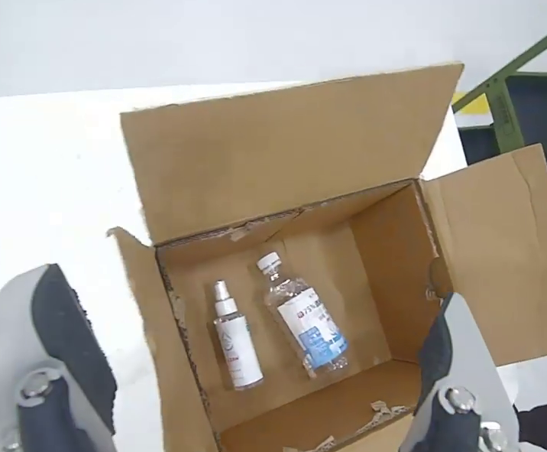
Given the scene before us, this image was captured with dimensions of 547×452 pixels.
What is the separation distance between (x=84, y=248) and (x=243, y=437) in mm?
304

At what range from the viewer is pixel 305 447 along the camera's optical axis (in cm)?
32.7

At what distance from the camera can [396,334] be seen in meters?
0.52

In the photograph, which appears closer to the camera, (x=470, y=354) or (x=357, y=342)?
(x=470, y=354)

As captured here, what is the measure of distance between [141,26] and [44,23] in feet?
0.95

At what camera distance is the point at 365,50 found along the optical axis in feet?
4.95

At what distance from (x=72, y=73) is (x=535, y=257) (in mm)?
1245

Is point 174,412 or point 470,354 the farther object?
point 174,412

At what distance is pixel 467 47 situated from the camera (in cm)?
170.1

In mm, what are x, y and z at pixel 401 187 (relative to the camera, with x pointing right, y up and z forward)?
(148, 43, 438)

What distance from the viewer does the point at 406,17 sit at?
63.94 inches

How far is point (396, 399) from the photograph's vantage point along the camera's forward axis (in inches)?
15.06

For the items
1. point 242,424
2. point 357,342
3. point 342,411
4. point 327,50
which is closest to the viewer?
point 342,411

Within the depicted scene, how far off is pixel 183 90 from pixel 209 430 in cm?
45.5

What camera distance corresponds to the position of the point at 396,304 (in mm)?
502

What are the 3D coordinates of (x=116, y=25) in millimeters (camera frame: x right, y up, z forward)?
(-498, 634, 1202)

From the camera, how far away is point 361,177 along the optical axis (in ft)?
1.26
